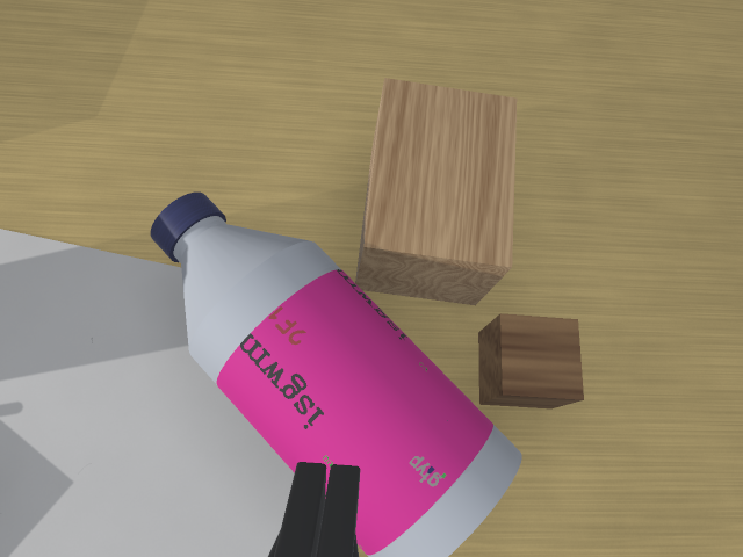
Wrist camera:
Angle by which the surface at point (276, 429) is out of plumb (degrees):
32
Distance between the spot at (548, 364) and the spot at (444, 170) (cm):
10
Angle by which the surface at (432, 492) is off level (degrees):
9
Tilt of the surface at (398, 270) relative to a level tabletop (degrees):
90
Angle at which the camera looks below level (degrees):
70
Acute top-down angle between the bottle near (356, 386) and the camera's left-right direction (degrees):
46
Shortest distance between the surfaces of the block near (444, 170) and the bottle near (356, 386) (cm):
1
